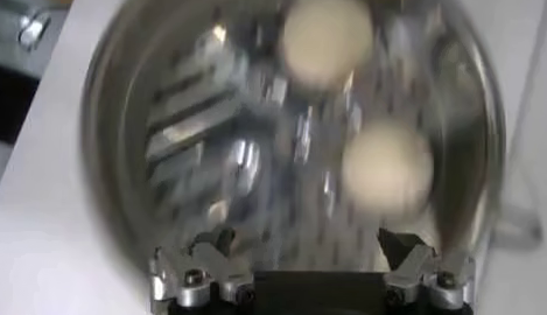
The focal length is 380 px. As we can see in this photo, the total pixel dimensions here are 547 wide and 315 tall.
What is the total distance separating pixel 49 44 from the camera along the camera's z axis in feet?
3.214

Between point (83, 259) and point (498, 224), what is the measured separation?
20.51 inches

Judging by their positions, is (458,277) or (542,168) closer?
(458,277)

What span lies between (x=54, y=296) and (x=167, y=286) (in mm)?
372

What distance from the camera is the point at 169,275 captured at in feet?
0.508

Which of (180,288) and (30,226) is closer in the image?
(180,288)

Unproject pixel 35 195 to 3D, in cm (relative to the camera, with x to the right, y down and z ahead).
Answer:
(-27.2, 4.3, 44.7)

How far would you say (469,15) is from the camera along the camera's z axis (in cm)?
50.9

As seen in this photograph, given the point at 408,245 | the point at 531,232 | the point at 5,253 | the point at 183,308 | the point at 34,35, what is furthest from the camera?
the point at 34,35

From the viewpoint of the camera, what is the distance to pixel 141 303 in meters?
0.454

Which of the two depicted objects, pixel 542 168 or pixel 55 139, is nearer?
pixel 55 139

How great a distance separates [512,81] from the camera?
51.2 centimetres

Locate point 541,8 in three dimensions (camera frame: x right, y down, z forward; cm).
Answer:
(38.6, -21.3, 52.2)

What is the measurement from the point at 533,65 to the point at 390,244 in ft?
1.548

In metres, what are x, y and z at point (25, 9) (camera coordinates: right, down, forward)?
(-0.633, -0.377, 0.981)

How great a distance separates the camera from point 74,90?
1.503ft

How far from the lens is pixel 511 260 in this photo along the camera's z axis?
0.494 meters

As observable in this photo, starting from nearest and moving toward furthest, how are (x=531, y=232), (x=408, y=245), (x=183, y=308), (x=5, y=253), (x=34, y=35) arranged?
1. (x=183, y=308)
2. (x=408, y=245)
3. (x=5, y=253)
4. (x=531, y=232)
5. (x=34, y=35)

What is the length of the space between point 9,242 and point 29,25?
0.762 metres

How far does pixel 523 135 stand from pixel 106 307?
57.5 cm

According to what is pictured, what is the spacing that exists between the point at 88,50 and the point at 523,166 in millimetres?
585

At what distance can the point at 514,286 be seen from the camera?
491 millimetres

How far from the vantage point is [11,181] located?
1.462 feet
